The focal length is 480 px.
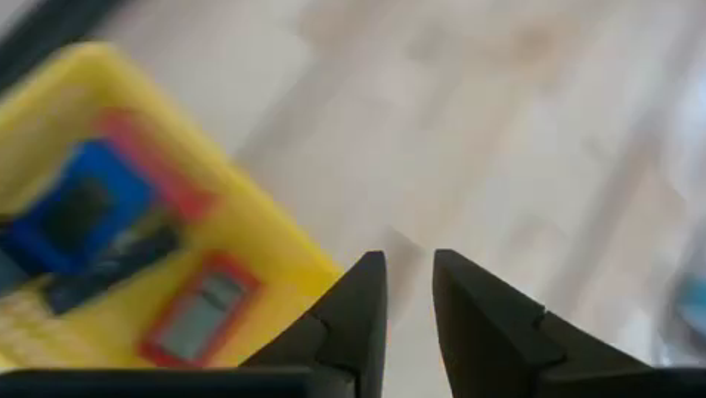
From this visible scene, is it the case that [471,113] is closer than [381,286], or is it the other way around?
[381,286]

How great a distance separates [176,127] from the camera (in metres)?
0.194

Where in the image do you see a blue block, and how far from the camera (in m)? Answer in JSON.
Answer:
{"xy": [81, 206], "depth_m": 0.201}

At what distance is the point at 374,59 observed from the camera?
28.6 centimetres

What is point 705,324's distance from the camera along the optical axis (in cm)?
37.4

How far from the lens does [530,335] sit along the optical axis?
6.5 centimetres

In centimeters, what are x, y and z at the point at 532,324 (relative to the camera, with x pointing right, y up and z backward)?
(2.6, -1.8, -6.8)

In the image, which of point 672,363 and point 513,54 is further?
point 672,363

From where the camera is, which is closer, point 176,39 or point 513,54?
point 176,39

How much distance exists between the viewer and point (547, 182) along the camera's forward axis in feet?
1.082

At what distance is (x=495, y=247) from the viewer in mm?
314

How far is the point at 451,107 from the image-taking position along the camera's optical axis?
304 mm

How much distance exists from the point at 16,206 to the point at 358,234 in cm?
16.4

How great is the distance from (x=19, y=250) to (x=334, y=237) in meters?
0.147

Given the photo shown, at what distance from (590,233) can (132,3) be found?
326 mm

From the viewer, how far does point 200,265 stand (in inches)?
9.63

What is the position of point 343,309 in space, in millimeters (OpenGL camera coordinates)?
(-1, -17, -74)

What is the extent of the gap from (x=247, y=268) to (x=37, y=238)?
0.302 feet
